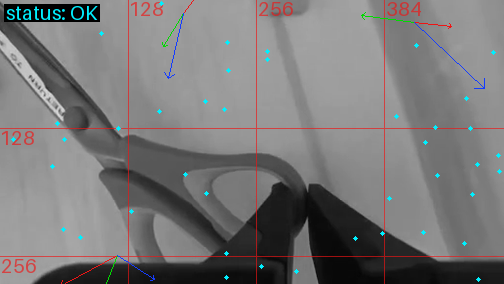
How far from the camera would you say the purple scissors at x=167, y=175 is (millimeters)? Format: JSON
{"estimate_mm": 114}

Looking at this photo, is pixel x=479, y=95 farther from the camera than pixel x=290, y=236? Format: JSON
{"estimate": true}

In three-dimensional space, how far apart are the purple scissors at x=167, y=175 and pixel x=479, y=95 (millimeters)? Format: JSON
{"estimate_mm": 136}

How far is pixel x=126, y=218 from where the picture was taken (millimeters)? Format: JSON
{"estimate_mm": 123}

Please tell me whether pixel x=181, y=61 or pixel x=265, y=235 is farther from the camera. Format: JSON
{"estimate": "pixel x=181, y=61"}

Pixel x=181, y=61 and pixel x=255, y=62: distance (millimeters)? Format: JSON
{"estimate_mm": 39}

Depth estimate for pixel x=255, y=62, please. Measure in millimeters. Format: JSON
{"estimate_mm": 158}

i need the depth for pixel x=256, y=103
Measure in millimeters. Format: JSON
{"estimate_mm": 156}

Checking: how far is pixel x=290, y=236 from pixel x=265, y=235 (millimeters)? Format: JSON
{"estimate_mm": 6}

